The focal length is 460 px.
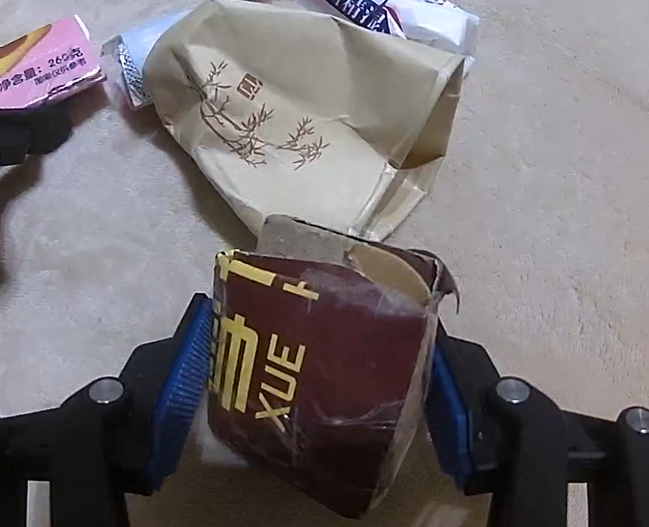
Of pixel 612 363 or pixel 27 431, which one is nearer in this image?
pixel 27 431

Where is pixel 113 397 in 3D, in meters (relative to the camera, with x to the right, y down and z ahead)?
(-0.038, 0.026, 0.076)

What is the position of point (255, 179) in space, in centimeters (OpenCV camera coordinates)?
(-1.9, -2.3, 12.3)

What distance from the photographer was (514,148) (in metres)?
0.165

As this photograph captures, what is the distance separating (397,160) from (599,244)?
9.2 cm

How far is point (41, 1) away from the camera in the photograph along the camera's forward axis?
0.177m

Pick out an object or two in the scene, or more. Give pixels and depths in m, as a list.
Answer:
- brown paper bag (289, 116): 0.124 m
- torn maroon carton (323, 377): 0.094 m

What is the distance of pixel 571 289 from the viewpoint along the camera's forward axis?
0.145 m

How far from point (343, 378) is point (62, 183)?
0.118m

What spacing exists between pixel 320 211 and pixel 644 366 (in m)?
0.131

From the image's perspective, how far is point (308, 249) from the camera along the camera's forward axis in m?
0.104

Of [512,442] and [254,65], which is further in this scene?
[254,65]

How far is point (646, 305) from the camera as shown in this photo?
0.144 m

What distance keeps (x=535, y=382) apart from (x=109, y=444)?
12.2 centimetres

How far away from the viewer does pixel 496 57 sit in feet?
0.600

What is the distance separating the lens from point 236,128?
121 millimetres

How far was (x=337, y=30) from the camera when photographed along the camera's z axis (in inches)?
4.56

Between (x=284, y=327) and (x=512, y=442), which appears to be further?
(x=284, y=327)
